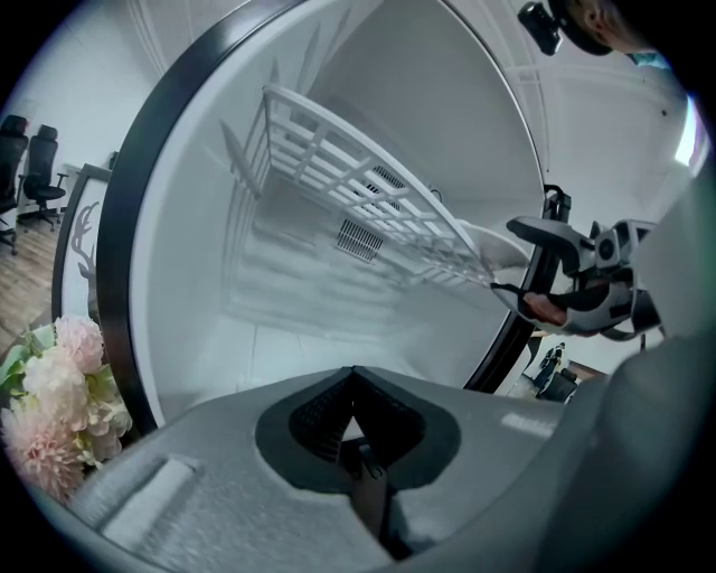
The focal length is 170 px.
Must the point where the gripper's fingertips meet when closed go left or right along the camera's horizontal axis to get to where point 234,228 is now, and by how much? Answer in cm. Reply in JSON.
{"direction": "left", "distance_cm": 11.9}

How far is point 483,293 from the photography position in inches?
9.98

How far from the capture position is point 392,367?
28.2cm

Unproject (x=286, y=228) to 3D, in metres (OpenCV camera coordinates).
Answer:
(-0.102, -0.083, 0.236)

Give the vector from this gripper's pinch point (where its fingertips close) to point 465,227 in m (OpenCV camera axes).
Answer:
(0.100, -0.109, 0.034)

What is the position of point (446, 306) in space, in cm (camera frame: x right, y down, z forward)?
(17.9, 4.2, 30.5)

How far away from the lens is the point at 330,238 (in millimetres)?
272

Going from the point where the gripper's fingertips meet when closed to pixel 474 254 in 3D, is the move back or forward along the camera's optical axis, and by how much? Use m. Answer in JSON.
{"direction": "forward", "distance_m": 0.044}

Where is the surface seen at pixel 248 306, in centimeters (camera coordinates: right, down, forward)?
(-16.6, 3.4, 23.8)

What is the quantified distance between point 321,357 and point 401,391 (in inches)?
6.84

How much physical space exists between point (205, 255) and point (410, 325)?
36.6 centimetres

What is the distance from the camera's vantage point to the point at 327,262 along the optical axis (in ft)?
0.927

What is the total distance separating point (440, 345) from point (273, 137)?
1.222 feet

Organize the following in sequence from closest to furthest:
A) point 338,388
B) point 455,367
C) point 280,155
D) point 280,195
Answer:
1. point 338,388
2. point 280,155
3. point 280,195
4. point 455,367

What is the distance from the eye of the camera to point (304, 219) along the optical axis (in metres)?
0.243

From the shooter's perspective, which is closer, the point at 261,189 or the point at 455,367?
the point at 261,189

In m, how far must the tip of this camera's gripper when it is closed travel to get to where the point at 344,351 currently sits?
0.170

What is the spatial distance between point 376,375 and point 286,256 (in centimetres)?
21.8

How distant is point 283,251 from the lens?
0.801ft

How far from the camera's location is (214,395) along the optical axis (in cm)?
9.8

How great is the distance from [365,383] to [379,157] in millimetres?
131

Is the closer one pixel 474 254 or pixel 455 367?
pixel 474 254

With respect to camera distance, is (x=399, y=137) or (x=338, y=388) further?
(x=399, y=137)

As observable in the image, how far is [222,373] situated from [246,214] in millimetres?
164

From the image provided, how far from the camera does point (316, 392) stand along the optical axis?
0.074 meters

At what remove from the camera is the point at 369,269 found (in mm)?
325

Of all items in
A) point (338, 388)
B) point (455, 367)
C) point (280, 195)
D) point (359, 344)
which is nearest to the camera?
point (338, 388)
